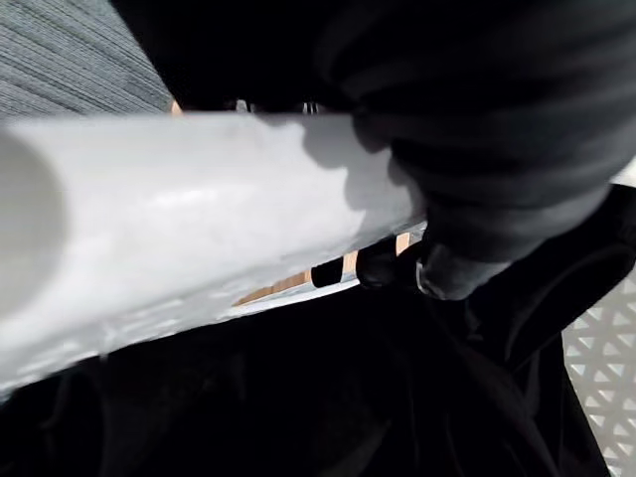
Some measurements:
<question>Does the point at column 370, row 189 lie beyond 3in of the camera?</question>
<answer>No</answer>
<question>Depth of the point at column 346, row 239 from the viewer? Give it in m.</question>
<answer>Close to 0.066m.</answer>
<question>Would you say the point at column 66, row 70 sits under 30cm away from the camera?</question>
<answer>No</answer>
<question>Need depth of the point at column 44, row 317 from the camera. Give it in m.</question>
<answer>I'd estimate 0.043m.</answer>
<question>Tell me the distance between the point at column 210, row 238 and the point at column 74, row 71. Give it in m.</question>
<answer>It comes to 0.693m.</answer>
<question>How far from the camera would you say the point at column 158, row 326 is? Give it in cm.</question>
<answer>It's about 8.0cm away.</answer>
